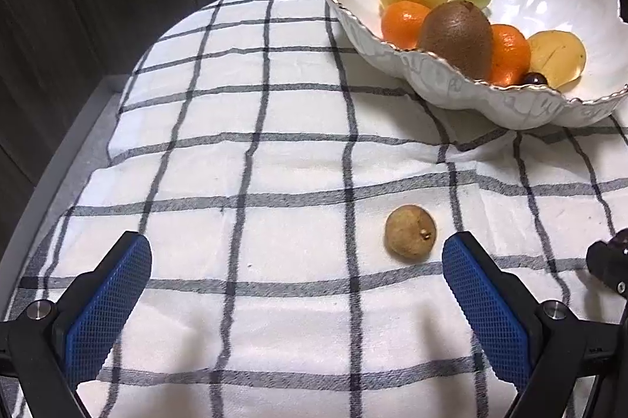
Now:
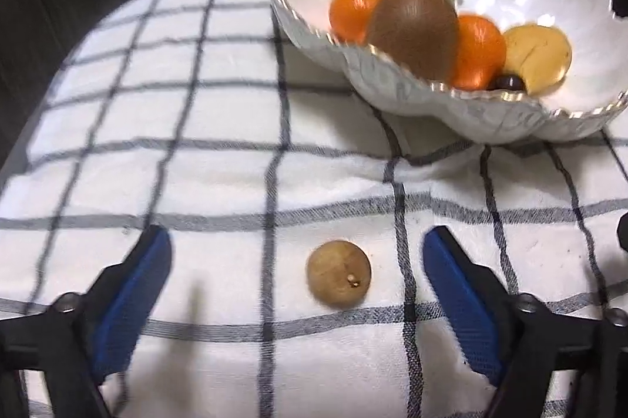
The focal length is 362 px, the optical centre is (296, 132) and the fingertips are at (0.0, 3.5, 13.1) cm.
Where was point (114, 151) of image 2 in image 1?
[200, 144]
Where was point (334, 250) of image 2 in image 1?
[407, 211]
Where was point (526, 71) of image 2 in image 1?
[548, 71]
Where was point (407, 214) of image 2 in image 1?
[459, 187]
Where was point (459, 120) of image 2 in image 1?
[496, 111]
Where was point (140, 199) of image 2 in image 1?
[230, 183]
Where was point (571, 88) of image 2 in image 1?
[587, 86]
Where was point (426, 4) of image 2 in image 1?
[467, 17]
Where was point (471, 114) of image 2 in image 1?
[505, 105]
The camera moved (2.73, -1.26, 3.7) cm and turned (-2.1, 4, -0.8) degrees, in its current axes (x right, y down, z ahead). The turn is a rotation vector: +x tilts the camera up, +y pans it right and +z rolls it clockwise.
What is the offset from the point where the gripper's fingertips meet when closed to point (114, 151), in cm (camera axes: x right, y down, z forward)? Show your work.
Same point in image 1: (200, 144)
Lens distortion: too large to triangulate
Estimated depth ≈ 19.7 cm
Right of the camera ≈ -10.9 cm
Down from the camera ≈ 1.2 cm
From the fingertips = (right, down, depth) - fingertips = (-10.9, 1.2, 19.7) - (0.0, 3.5, 13.1) = (-10.9, -2.3, 6.6) cm
Would closing now pinch that exact spot? no
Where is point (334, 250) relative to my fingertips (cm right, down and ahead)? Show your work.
Same point in image 1: (407, 211)
Lens distortion: small
Corrected for the turn = (407, 211) rotated by (2.1, -4, 0.8) degrees = (378, 197)
Parallax in y = 197 - 250 = -53 px
Pixels from centre = 197 - 132 = 65 px
Depth = (focal length × move down - pixels from centre × move ahead) / parallax = (362 × (-1.26) - 65 × 3.7) / (-53) = (-456.12 - 240.5) / (-53) = -696.62 / (-53) = 13.1 cm
Right of the camera ≈ 1.4 cm
Down from the camera ≈ 4.5 cm
From the fingertips = (right, down, depth) - fingertips = (1.4, 4.5, 13.1) - (0.0, 3.5, 13.1) = (1.4, 1.0, 0.0) cm
Would closing now pinch that exact spot? yes
